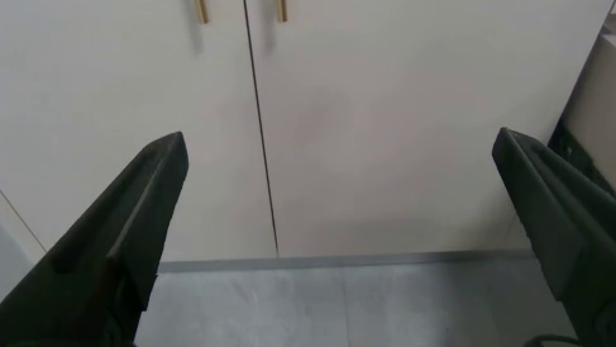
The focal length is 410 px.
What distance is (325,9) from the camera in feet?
1.464

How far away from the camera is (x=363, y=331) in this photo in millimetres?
797

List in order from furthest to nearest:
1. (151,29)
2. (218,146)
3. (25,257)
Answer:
(25,257)
(218,146)
(151,29)

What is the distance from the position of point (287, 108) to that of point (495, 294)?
0.604m

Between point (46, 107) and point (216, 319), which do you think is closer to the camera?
point (46, 107)

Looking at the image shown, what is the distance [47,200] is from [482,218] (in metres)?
0.718

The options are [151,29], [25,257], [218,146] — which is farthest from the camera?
[25,257]

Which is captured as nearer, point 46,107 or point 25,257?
point 46,107

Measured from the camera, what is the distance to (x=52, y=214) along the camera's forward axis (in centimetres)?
65.8

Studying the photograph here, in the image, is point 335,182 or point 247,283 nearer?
point 335,182

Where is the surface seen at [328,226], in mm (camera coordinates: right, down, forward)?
(36, 91, 722)

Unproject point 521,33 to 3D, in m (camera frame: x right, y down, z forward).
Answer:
(0.253, -0.165, 0.476)

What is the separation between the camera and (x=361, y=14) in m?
0.453

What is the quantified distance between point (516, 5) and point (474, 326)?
598mm

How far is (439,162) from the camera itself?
621 millimetres

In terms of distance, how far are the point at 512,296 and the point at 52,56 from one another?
0.883 metres

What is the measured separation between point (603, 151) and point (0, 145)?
794 millimetres

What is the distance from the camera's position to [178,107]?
52.9 centimetres

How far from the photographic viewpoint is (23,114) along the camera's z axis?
52.3cm

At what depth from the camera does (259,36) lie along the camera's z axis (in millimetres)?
466

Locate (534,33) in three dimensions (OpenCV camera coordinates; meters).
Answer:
(0.269, -0.166, 0.477)

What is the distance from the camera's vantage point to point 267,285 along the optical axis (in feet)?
2.844

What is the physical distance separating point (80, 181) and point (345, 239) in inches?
17.45
